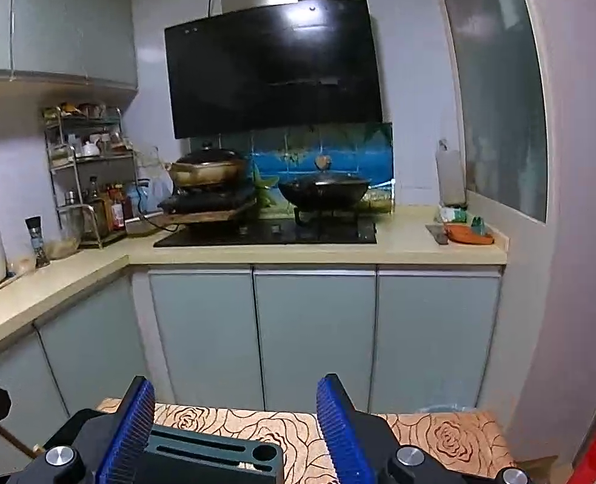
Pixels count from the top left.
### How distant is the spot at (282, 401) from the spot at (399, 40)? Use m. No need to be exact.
1.5

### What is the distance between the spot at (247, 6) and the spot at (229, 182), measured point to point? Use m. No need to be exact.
0.8

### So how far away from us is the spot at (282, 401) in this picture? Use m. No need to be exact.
1.2

